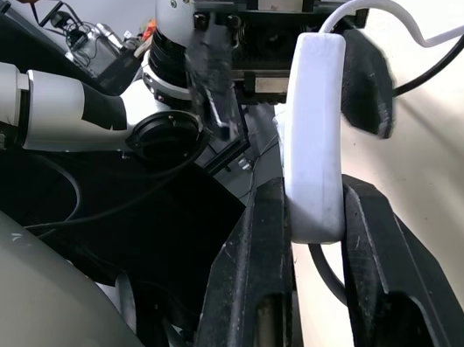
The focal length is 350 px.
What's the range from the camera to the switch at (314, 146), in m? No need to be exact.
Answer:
0.09 m.
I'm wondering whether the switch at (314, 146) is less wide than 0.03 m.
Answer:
Yes.
